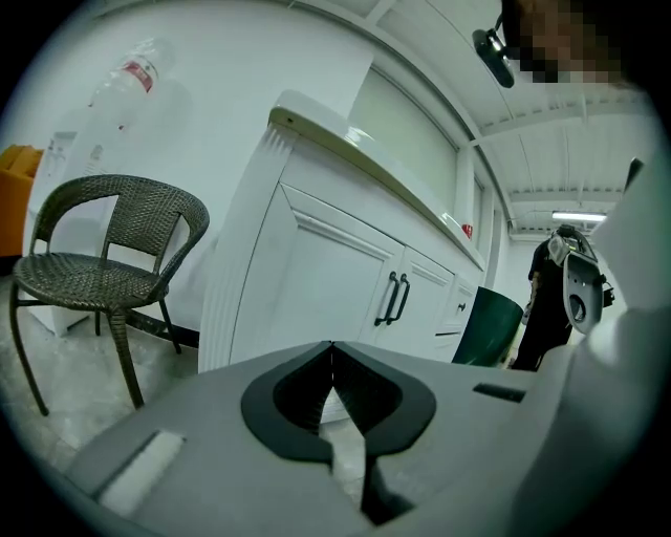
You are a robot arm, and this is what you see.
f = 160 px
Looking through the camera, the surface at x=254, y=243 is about 0.209 meters away.
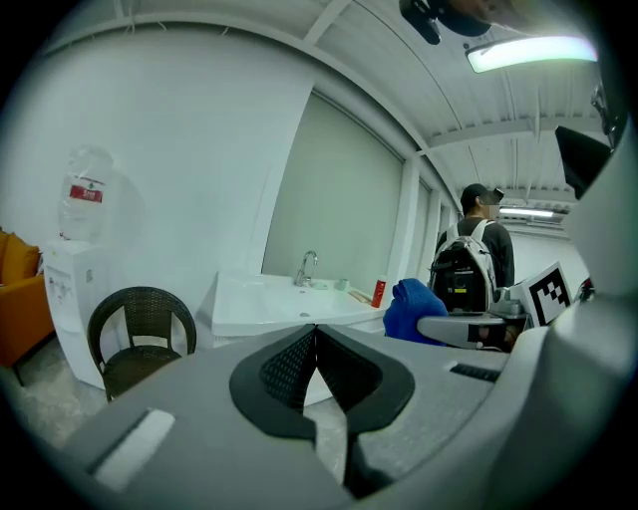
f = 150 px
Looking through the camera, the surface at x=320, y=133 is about 1.187 meters away.
